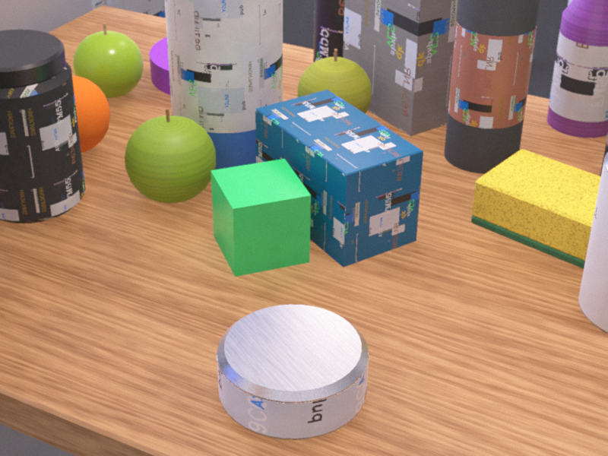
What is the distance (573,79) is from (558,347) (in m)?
0.300

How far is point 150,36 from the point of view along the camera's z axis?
3.482ft

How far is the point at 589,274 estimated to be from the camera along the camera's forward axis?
64.9 cm

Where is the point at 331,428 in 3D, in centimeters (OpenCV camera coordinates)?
(1.5, 10.9, 56.8)

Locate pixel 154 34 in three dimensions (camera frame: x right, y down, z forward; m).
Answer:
(-0.152, -0.197, 1.065)

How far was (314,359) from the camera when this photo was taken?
1.880 ft

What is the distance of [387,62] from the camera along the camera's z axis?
873 millimetres

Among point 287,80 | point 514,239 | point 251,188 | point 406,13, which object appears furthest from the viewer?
point 287,80

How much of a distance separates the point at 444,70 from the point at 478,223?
167mm

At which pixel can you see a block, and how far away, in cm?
[261,216], 68.3 cm

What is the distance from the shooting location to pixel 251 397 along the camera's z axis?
1.824 feet

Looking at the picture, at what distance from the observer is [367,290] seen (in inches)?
27.12

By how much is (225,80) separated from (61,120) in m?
0.124

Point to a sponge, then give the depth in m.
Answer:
(539,204), 0.715 m

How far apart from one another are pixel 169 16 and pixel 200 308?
231 millimetres

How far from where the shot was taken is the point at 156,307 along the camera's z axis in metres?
0.671

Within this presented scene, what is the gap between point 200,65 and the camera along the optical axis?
0.766 m

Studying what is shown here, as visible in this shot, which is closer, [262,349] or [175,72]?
[262,349]

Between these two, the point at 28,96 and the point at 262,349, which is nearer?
the point at 262,349
